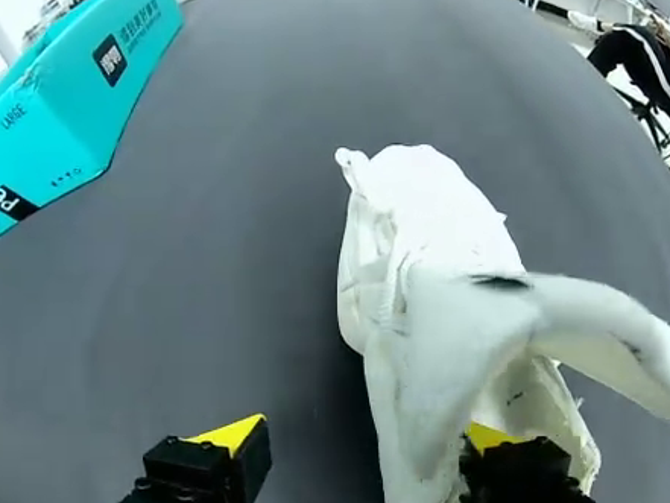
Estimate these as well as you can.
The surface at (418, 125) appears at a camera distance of 25.7 cm.
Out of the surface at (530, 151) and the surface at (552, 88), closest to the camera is the surface at (530, 151).
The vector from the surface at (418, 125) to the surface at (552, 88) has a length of 21.6 cm.
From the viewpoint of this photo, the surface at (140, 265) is 21.9 cm away.
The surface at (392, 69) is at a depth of 29.9 cm.
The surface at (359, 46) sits 32.4 cm from the camera.
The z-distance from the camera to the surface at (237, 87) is 30.2 cm.
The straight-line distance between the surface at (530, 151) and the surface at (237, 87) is 29.6 cm.
